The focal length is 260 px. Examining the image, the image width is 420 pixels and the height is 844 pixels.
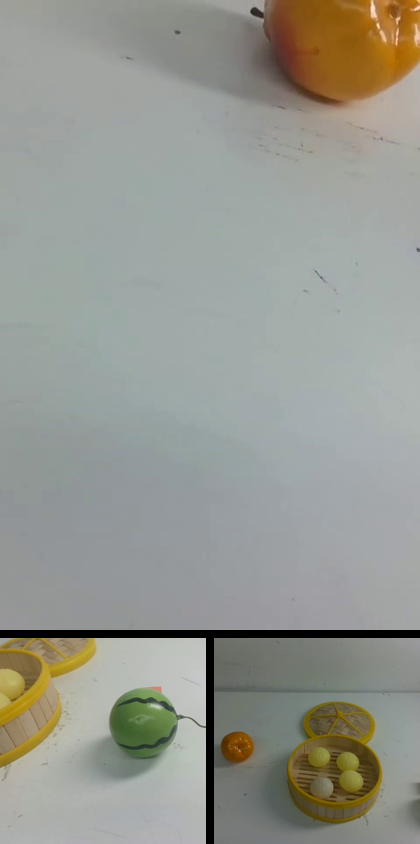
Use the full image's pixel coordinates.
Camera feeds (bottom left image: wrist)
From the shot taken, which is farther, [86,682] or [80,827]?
[86,682]

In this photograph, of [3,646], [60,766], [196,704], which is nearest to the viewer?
[60,766]

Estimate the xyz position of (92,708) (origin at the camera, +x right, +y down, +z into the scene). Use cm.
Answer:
(-1.6, -4.8, 39.5)

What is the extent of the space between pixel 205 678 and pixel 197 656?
0.08m

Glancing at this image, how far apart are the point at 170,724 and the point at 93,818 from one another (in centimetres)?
12.0

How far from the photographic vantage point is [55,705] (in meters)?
0.38

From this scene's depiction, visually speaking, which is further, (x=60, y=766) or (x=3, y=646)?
(x=3, y=646)

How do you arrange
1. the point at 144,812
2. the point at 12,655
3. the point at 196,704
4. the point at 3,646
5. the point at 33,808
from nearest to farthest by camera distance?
the point at 144,812 < the point at 33,808 < the point at 196,704 < the point at 12,655 < the point at 3,646

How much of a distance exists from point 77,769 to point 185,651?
1.085 ft

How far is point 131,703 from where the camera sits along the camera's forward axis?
258mm

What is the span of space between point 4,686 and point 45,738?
96mm

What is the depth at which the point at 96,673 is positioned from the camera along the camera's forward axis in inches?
18.86

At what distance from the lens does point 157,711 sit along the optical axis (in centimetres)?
25.1

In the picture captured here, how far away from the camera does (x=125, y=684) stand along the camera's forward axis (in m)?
0.43

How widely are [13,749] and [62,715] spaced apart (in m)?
0.09

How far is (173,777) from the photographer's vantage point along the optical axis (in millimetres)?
269

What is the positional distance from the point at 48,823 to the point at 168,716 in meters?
0.16

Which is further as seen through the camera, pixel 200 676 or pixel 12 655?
pixel 12 655

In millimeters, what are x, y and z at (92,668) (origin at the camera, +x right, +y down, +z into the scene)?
(-19, -136, 496)

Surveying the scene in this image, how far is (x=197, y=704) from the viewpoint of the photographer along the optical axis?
356 mm

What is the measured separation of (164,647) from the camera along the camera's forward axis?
1.682 feet

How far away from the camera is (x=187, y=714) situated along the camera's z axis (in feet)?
1.12

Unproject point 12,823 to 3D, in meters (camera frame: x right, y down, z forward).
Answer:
(-0.088, 0.082, 0.269)
